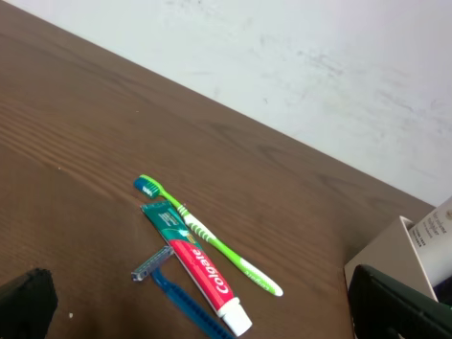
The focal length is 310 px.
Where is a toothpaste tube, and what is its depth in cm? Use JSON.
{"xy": [161, 214], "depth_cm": 30.6}
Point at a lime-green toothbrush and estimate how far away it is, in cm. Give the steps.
Location: (146, 183)
Endpoints: (138, 178), (283, 293)
Span in the image = sqrt((283 - 138)^2 + (293 - 178)^2) = 185 px
Physical span ≈ 18.7 cm
Depth = focal length * physical span / span in the image = 310 * 18.7 / 185 = 31.3 cm
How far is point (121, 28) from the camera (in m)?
0.566
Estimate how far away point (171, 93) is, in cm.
55.2
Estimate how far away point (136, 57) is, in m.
0.590
